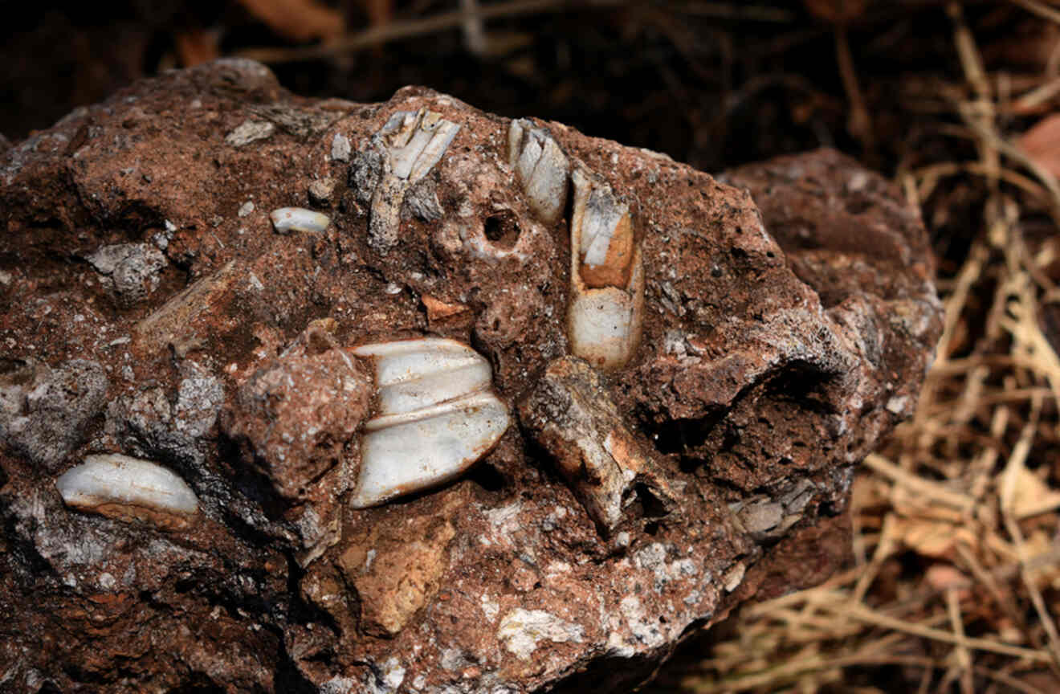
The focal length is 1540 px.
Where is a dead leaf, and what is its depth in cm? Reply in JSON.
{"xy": [933, 536], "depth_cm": 37.1}
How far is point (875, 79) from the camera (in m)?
0.412
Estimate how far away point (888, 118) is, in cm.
40.7
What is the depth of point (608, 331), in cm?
25.3
